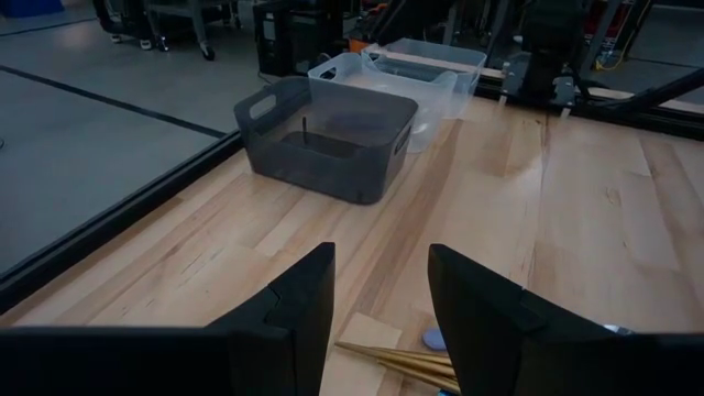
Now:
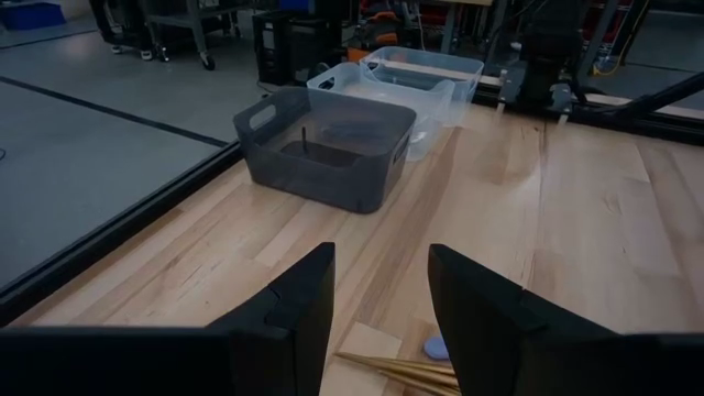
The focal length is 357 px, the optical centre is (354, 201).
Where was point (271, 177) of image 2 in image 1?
[271, 167]
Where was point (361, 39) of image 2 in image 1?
[362, 30]
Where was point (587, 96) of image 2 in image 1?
[590, 90]
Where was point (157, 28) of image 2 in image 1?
[157, 17]
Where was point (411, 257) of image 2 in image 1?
[412, 249]
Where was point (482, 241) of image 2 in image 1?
[482, 233]
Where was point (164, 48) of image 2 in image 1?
[163, 38]
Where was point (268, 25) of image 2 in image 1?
[269, 16]
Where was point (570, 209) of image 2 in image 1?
[571, 202]
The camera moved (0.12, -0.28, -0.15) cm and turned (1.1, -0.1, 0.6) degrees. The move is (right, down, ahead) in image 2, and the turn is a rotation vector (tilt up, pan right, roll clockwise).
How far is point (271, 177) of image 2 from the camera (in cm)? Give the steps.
In image 1: (271, 167)
Lens distortion: small
Corrected for the turn = (271, 167) rotated by (-1.1, 0.1, -0.6) degrees = (271, 175)
Shift in y = 175 - 177 = -2 px, too small to triangulate
Depth by eye ≈ 43.0 cm
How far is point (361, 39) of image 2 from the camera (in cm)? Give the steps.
In image 1: (362, 30)
Lens distortion: small
Corrected for the turn = (362, 30) rotated by (-1.1, 0.1, -0.6) degrees = (361, 38)
Shift in y = 38 - 39 = -1 px, too small to triangulate
Depth by eye ≈ 283.9 cm
